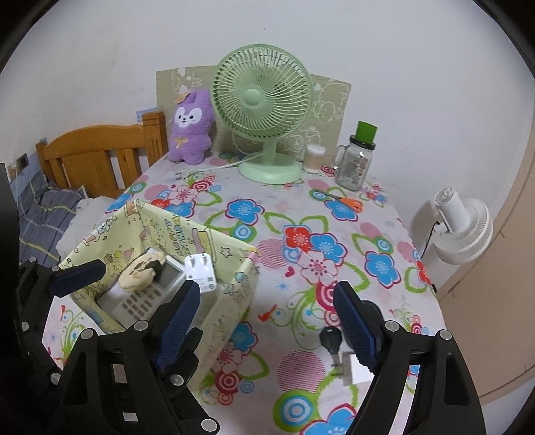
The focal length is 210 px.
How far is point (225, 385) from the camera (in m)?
0.178
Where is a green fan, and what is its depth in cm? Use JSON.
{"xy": [264, 97], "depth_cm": 32.5}
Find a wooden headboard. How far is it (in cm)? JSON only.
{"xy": [100, 154], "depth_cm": 59.5}
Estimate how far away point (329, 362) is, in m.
0.206
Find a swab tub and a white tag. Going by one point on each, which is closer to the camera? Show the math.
Swab tub: pixel (314, 157), depth ≈ 53.8 cm
White tag: pixel (356, 370), depth ≈ 17.8 cm
Compare the depths: 17.8 < 53.8
Closer: white tag
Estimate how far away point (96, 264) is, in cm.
12.3
